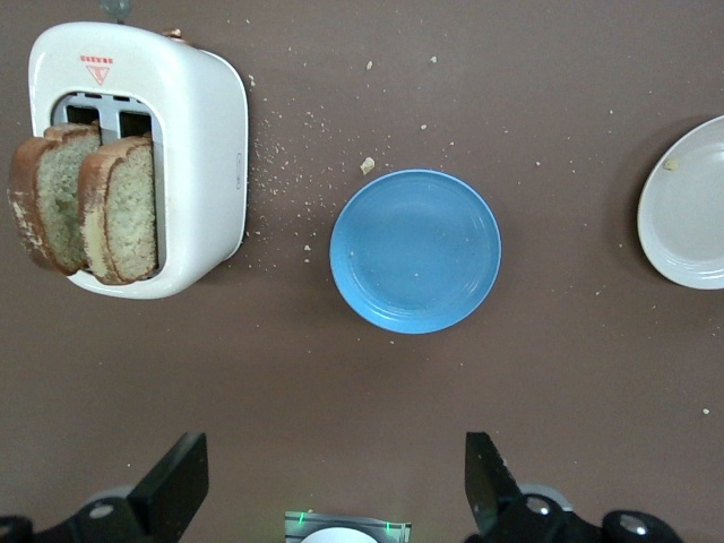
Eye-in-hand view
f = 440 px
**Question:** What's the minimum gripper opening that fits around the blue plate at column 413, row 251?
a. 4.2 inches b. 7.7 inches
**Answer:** b

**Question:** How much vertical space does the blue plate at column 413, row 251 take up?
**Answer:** 0.8 inches.

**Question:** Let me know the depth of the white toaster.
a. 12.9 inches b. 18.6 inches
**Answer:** a

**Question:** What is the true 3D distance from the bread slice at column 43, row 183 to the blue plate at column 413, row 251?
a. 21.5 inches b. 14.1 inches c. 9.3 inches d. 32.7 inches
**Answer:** b

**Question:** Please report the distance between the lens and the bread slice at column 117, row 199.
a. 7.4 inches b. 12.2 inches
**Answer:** b

